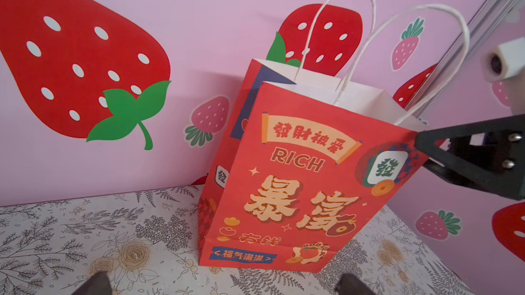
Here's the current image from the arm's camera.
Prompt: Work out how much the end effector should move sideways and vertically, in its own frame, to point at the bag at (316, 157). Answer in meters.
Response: 0.085 m to the right and 0.030 m down

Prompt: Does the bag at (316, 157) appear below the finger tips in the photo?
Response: no

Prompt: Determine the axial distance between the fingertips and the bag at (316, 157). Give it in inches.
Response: 5.7 in

